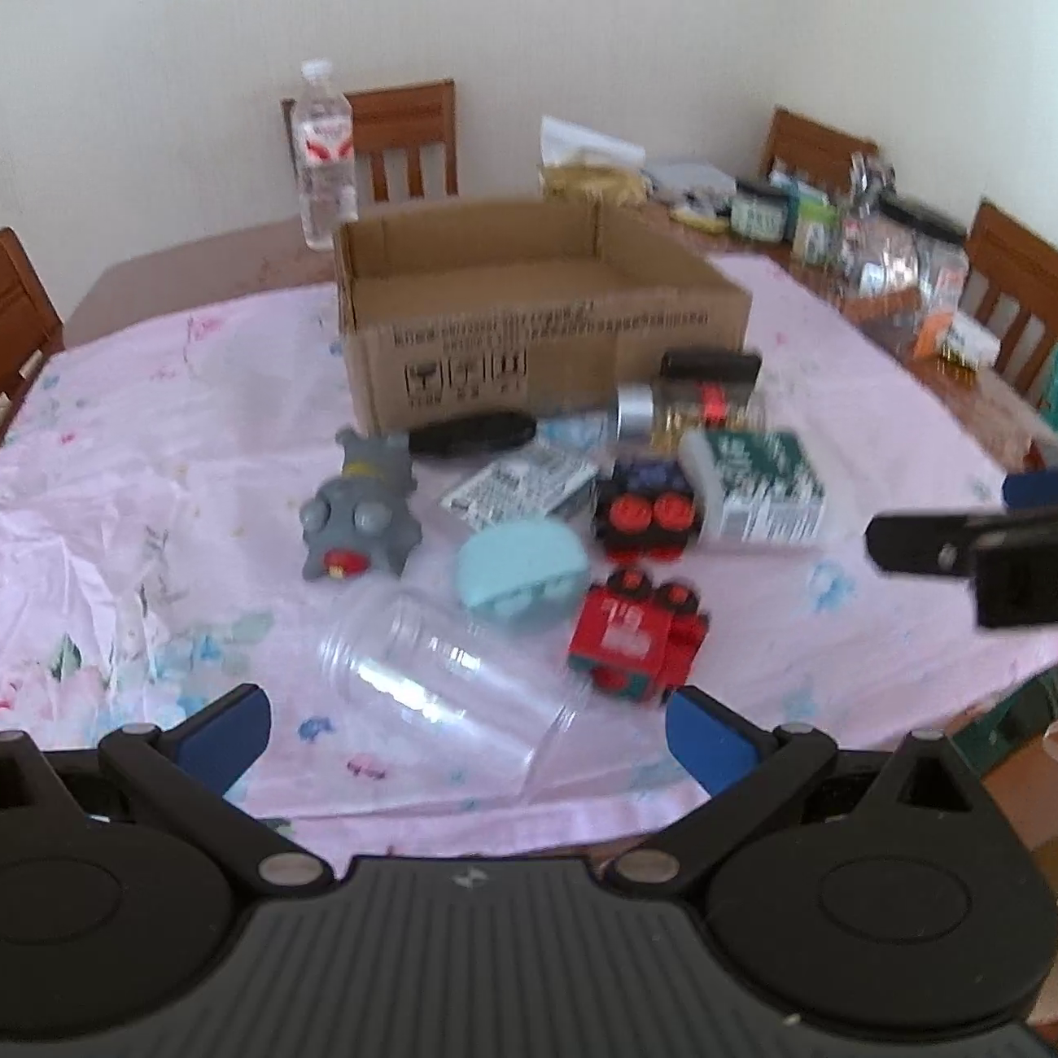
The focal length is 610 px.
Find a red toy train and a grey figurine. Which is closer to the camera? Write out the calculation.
Red toy train: pixel (636, 640), depth ≈ 22.4 cm
Grey figurine: pixel (360, 526), depth ≈ 26.3 cm
Depths: 22.4 < 26.3
Closer to the camera: red toy train
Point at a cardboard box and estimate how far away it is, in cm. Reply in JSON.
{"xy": [442, 332], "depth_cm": 30.4}
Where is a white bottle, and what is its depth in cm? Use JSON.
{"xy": [320, 119], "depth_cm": 50.0}
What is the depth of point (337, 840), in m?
0.197
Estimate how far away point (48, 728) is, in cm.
22.3
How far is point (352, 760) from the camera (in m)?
0.221
